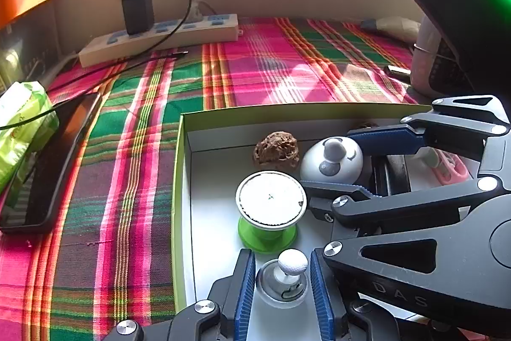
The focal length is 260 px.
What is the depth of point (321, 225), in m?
0.154
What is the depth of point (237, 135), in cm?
17.7
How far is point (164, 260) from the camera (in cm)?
13.3
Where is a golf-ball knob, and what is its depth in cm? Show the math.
Location: (292, 262)
Endpoints: (282, 251), (303, 272)
Size in pixels = √((303 - 282)² + (272 - 251)²) = 30 px
True size ≈ 1.3 cm
Depth = focal length × true size / size in pixels = 260 × 1.3 / 30 = 11.3 cm
